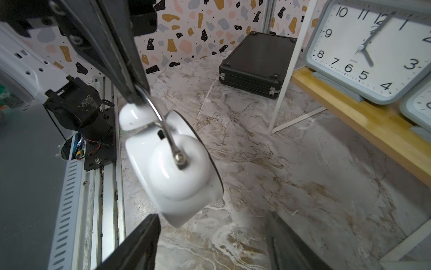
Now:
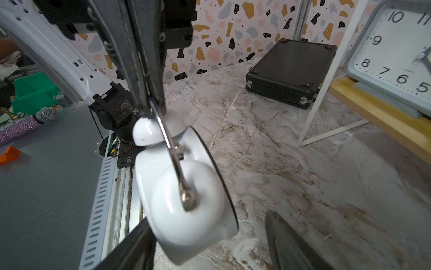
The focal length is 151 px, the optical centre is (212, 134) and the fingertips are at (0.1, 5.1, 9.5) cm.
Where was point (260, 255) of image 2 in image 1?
[237, 238]
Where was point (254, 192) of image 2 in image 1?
[230, 180]
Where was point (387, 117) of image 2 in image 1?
[338, 102]
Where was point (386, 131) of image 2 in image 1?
[338, 115]
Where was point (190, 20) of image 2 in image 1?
[152, 5]
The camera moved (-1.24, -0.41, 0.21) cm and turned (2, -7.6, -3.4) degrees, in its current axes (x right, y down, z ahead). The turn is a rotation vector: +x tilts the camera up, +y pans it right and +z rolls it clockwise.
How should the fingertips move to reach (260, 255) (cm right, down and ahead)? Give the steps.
In image 1: (237, 238)
Lens distortion: small
With the camera's turn undone = (237, 238) rotated by (-2, 7.6, 3.4) degrees = (252, 251)
Parallax in x = 252 − 260 = -8 px, too small to triangulate
Depth ≈ 25.4 cm
Right of the camera ≈ 8.1 cm
Down from the camera ≈ 19.1 cm
From the fingertips = (right, down, depth) − fingertips = (8.1, 19.1, 25.4) − (0.1, 5.1, 9.5) = (8.0, 14.0, 15.9) cm
If I closed now, would that point be between the fingertips? no
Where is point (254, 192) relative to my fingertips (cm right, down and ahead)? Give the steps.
In image 1: (230, 180)
Lens distortion: small
With the camera's turn undone = (230, 180) rotated by (-2, 7.6, 3.4) degrees = (248, 189)
Parallax in x = 248 − 254 = -6 px, too small to triangulate
Depth ≈ 32.0 cm
Right of the camera ≈ 8.9 cm
Down from the camera ≈ 11.5 cm
From the fingertips = (right, down, depth) − fingertips = (8.9, 11.5, 32.0) − (0.1, 5.1, 9.5) = (8.8, 6.4, 22.5) cm
If I closed now, would that point be between the fingertips? no
